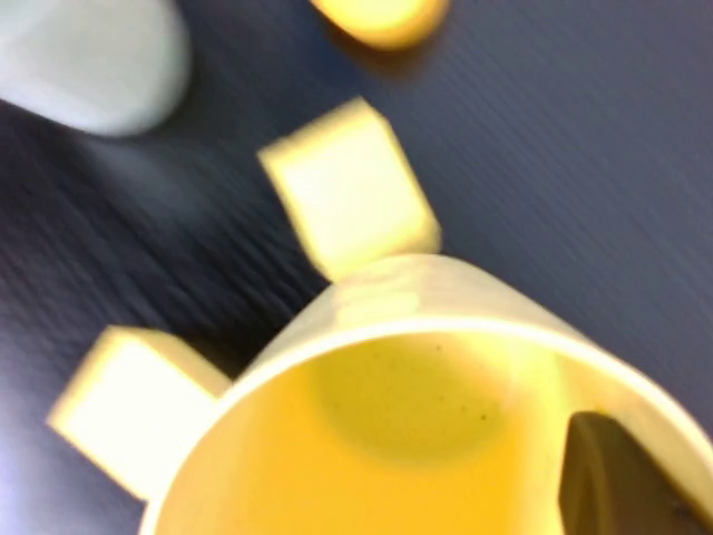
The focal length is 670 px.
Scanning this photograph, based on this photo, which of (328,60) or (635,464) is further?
(328,60)

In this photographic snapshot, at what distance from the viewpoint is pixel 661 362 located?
22.7 centimetres

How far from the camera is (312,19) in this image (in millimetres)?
252

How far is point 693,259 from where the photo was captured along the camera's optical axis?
23.0 cm

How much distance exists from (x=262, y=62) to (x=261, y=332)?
100mm

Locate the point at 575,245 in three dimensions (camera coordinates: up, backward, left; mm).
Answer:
(10, -234, -79)

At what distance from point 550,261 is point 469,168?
0.142 feet

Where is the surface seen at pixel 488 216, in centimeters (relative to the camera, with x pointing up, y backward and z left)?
(2.1, -23.7, -5.0)

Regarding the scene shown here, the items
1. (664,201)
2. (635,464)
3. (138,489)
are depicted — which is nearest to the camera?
(635,464)

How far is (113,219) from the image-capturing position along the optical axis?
0.818 feet

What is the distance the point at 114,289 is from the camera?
0.808 ft

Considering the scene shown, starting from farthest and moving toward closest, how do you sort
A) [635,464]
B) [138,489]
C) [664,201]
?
[664,201] > [138,489] > [635,464]

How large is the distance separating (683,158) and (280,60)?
14.7 cm

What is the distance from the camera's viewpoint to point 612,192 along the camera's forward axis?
235 millimetres

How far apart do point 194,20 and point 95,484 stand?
173mm

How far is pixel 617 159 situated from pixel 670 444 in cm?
16.2

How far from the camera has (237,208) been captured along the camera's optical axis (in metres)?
0.246

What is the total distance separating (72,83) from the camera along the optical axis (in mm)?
196

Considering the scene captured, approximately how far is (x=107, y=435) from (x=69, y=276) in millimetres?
72

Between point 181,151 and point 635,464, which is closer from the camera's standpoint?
point 635,464

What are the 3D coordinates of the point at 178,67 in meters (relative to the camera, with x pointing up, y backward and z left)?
(0.076, -0.247, 0.062)

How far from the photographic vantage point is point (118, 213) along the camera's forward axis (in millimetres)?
249
